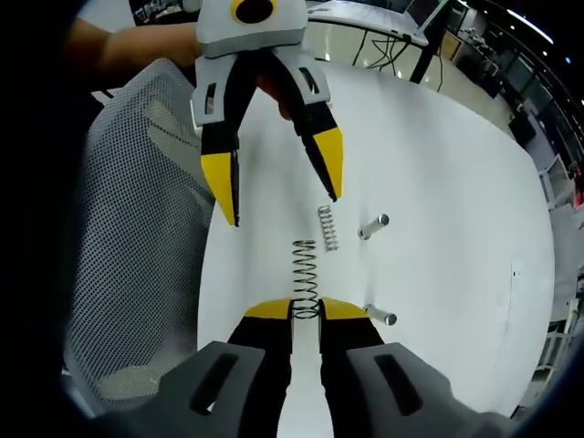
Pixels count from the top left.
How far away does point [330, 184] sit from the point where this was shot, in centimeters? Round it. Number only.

13

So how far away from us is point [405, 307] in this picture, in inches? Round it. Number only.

8

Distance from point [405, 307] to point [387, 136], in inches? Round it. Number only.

10

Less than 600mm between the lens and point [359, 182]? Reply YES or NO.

YES.

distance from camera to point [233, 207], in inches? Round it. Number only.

5

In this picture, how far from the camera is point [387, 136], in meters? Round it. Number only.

0.28

